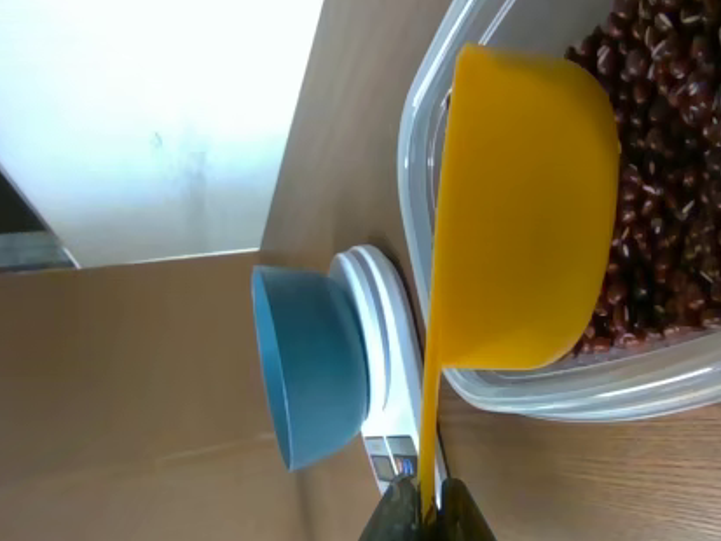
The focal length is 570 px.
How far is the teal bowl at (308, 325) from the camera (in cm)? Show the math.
True span ≈ 14.1 cm
Edge pixels: (299, 271), (327, 454)
Span in pixels = √((327 - 299)² + (454 - 271)²) = 185 px
Depth = focal length × true span / span in pixels = 570 × 14.1 / 185 = 43.4 cm
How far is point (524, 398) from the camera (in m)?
0.16
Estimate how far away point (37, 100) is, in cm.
62.8
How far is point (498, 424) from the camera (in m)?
0.33
